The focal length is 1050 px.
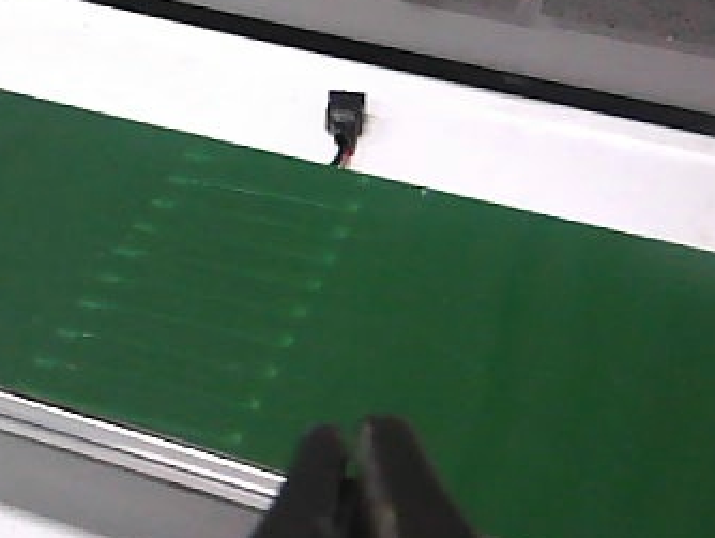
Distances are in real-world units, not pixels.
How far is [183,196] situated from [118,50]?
0.23m

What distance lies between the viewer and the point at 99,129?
45.3 cm

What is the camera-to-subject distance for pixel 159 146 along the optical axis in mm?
444

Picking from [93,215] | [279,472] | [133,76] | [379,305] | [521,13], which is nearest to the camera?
[279,472]

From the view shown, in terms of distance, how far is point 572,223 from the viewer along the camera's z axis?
16.25 inches

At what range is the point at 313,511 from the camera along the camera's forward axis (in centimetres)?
9.2

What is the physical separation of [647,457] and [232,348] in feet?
0.46

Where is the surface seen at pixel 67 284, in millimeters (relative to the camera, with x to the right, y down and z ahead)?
(-106, 5, 387)

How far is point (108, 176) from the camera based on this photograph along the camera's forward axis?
0.43 metres

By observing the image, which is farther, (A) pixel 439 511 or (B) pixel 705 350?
(B) pixel 705 350

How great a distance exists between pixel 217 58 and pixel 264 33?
3.7 cm

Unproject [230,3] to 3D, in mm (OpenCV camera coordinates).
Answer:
(-77, -160, 627)

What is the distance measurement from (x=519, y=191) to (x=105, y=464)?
265mm

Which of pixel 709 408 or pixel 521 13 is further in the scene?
pixel 521 13

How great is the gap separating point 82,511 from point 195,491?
6.1 cm

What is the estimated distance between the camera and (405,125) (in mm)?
571

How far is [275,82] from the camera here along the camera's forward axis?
59.9 cm

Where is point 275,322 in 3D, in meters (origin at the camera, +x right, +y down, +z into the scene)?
(-0.029, 0.019, 0.375)

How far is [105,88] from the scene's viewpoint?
59.3cm

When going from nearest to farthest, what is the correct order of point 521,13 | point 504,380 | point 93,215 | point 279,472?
point 279,472 < point 504,380 < point 93,215 < point 521,13

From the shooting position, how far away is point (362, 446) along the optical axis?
106 mm

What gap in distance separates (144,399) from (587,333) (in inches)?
6.07

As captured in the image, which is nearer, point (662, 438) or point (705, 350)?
point (662, 438)
